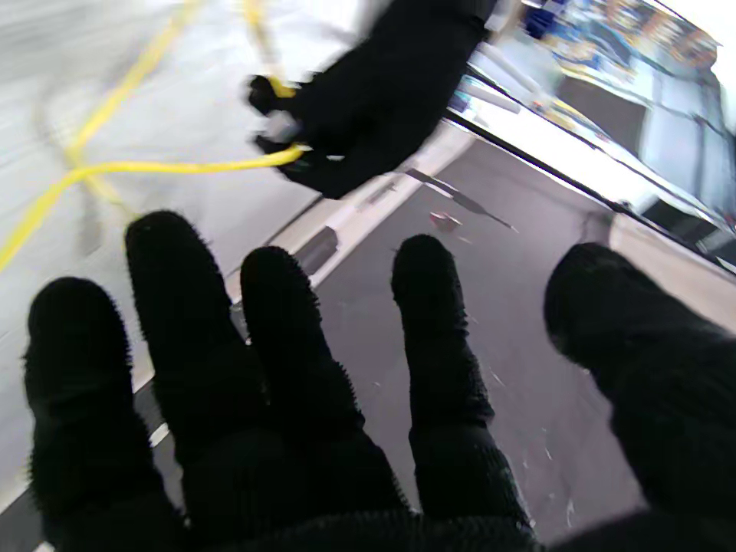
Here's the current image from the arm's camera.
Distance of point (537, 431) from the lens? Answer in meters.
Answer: 0.583 meters
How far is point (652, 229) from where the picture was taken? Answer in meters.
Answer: 1.053 meters
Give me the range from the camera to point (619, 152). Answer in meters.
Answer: 1.559 meters
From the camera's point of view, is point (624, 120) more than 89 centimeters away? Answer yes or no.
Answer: yes
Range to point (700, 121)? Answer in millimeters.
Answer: 1873 millimeters
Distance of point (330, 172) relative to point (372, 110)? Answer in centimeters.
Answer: 4.5 centimeters
